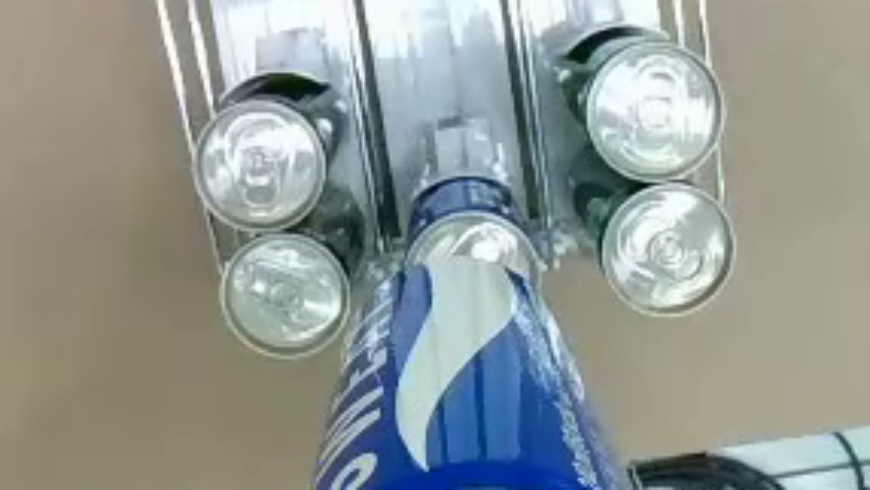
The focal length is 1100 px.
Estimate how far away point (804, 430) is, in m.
0.583
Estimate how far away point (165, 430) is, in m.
0.591
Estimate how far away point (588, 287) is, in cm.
56.0
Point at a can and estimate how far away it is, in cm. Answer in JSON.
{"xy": [661, 232], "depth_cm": 40.2}
